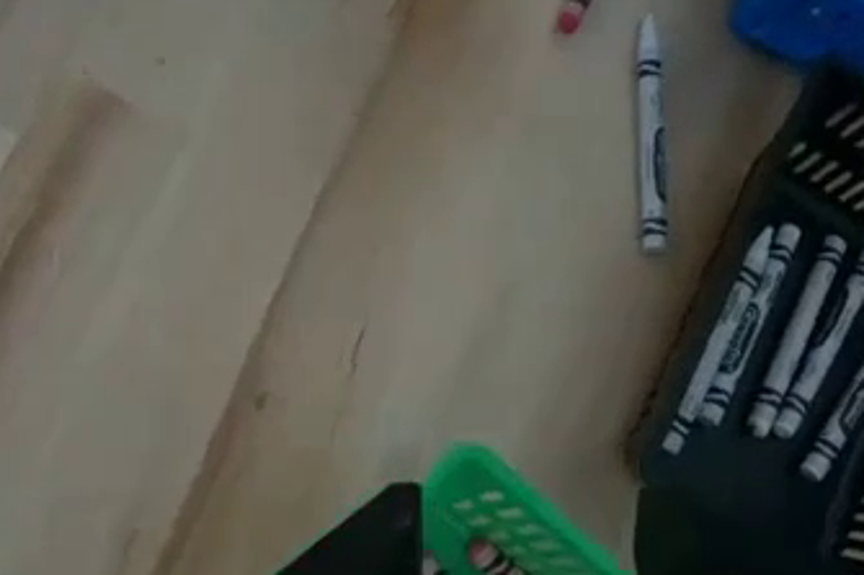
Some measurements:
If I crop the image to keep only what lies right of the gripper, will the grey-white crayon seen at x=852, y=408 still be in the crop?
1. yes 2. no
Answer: 1.
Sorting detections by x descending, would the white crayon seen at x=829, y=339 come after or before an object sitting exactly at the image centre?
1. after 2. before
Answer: 2.
